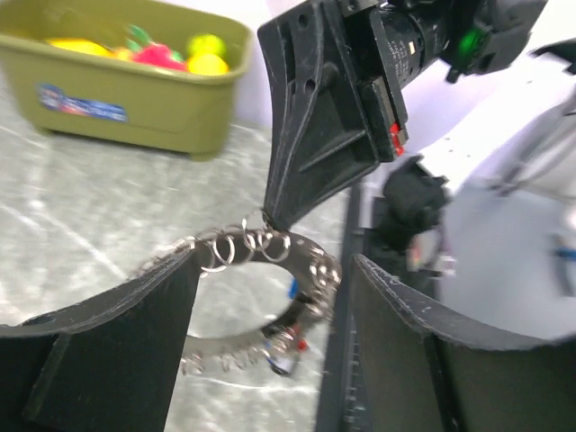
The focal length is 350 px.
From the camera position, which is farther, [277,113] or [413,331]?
[277,113]

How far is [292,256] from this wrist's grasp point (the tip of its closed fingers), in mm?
49

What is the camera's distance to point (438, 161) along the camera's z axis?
45.6 centimetres

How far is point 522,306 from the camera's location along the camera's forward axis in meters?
0.540

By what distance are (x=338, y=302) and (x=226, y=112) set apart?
13.51 inches

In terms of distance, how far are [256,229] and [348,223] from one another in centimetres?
42.0

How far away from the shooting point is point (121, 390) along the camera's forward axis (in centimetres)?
8.2

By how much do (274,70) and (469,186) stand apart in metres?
0.665

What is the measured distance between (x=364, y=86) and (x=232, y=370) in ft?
1.072

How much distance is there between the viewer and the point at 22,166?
1.728ft

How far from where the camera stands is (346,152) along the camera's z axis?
21.7cm

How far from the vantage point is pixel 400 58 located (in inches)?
8.50

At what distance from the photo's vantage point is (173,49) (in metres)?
0.701

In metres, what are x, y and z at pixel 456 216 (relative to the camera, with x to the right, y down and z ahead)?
(0.321, -0.003, 0.662)

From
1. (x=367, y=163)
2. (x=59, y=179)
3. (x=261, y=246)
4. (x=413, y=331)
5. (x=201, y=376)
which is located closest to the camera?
(x=413, y=331)

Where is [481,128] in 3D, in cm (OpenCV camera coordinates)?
(24.7, -11.4, 44.4)

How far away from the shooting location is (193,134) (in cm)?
56.6

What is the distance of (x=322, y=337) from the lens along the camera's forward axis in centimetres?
44.1

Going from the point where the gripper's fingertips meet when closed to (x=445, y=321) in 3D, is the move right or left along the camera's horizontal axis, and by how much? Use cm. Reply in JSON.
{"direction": "right", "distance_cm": 4.1}

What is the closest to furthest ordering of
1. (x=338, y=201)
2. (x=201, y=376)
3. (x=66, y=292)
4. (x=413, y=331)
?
(x=413, y=331) → (x=201, y=376) → (x=66, y=292) → (x=338, y=201)

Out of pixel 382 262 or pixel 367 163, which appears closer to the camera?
pixel 367 163

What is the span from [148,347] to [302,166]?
0.129m

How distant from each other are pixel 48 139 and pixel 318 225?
0.468 meters

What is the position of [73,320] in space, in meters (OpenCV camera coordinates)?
(-0.045, 0.022, 0.074)

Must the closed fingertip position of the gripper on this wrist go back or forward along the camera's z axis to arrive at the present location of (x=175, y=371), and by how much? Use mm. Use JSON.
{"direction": "back", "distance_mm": 27}

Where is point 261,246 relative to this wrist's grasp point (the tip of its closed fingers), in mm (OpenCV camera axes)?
(-8, -3, 41)

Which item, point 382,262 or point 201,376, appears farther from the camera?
point 382,262
